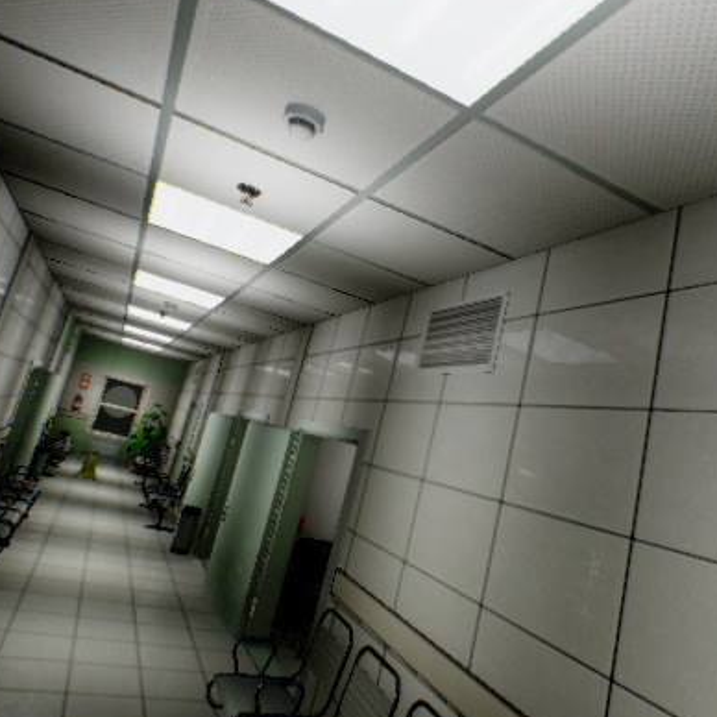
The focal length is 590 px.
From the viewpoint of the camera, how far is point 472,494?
10.4 feet

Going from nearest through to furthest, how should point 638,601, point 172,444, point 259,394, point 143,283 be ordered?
point 638,601
point 143,283
point 259,394
point 172,444

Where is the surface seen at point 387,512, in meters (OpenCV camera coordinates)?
(0.20, 1.01, 3.98)

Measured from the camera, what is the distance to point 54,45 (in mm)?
2393

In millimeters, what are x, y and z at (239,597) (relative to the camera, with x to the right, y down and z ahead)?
(-1158, 2351, 6048)

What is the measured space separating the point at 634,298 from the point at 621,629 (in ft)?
4.25

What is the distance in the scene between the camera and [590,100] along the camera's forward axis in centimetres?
185

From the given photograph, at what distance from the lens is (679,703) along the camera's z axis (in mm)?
1855

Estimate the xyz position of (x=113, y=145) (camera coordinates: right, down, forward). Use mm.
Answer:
(-1322, -1169, 3238)

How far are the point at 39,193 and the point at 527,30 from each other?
4.05 m

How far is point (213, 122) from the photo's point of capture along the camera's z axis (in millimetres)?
2688

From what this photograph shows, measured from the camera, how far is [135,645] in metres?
5.26

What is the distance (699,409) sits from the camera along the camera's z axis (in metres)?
2.05

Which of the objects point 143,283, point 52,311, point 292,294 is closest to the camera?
point 292,294

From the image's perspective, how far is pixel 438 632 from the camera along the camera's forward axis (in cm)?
310

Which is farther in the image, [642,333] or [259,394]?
[259,394]

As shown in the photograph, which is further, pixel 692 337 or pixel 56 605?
pixel 56 605

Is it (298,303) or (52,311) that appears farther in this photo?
(52,311)

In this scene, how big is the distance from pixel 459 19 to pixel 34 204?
4297mm

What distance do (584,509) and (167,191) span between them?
3.01 meters

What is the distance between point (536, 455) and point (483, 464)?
0.42 meters

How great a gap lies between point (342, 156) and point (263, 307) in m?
4.13

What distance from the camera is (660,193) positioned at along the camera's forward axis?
228 centimetres
